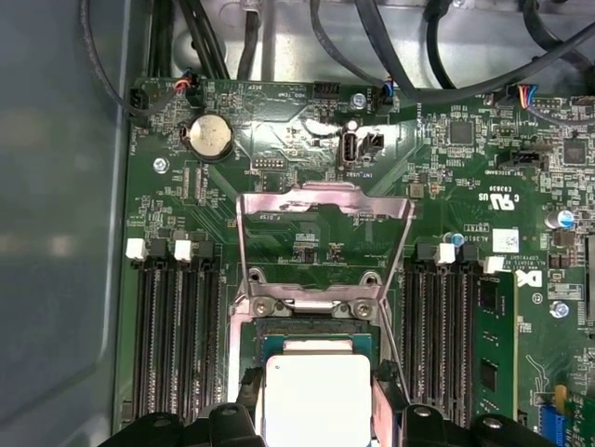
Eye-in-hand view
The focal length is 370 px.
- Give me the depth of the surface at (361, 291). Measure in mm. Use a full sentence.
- In camera coordinates, the surface at (361, 291) has a depth of 171 mm.
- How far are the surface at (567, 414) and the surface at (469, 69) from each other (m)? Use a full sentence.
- The 3D distance between the surface at (567, 414) and the surface at (469, 69) comes to 0.176 m.
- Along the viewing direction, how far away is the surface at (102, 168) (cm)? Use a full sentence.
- Seen from the camera, the surface at (102, 168) lies at a depth of 16.0 cm.
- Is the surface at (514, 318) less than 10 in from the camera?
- yes
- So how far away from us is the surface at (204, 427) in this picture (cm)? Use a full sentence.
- From where the picture was taken, the surface at (204, 427) is about 10.3 cm away.
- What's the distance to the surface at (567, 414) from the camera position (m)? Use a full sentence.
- The surface at (567, 414) sits 0.163 m from the camera.
